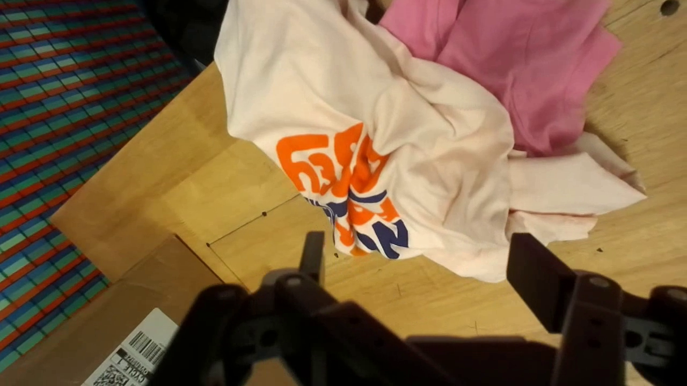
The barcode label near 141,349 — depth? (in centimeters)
39.3 centimetres

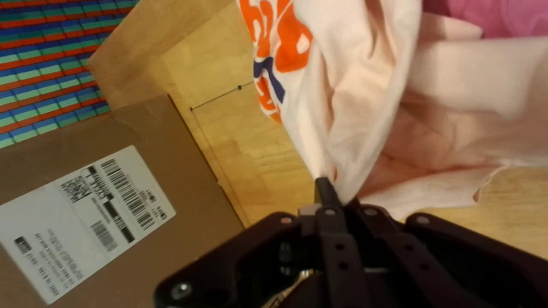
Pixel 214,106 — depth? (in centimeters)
39.8 centimetres

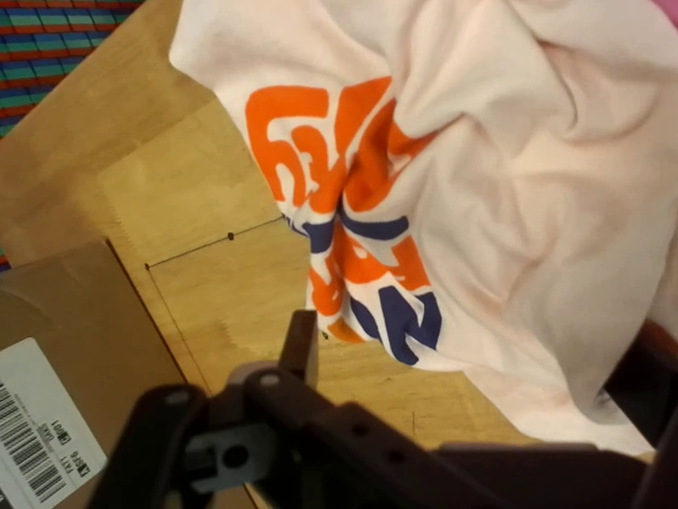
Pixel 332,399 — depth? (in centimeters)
33.9 centimetres

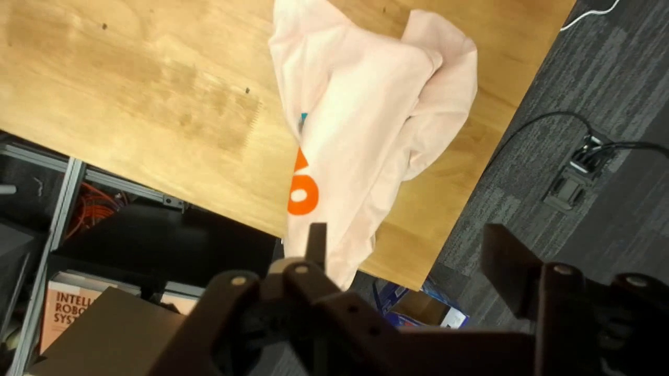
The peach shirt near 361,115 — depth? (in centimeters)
38.6 centimetres

